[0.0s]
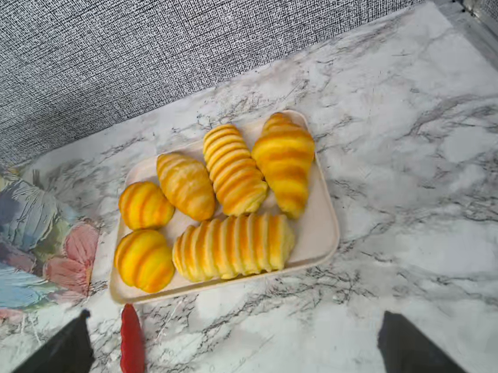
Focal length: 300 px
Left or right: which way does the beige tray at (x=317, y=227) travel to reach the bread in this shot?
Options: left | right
left
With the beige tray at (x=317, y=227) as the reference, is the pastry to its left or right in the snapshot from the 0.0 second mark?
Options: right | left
left
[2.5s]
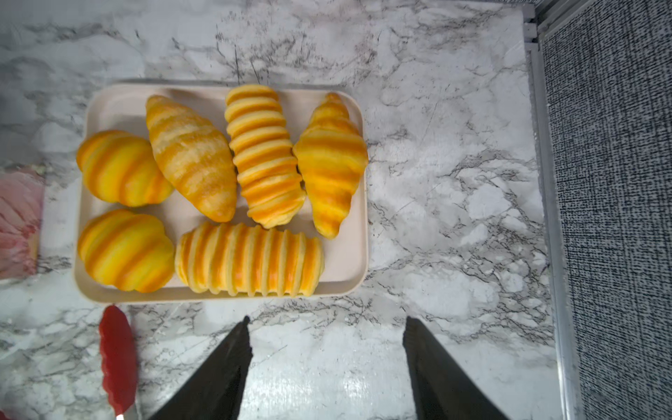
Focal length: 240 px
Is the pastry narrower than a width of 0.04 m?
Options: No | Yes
No
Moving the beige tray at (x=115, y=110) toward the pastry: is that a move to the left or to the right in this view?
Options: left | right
right
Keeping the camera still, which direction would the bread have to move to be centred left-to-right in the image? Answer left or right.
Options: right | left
right
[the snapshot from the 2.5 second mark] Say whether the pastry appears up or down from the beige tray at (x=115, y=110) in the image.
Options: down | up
down
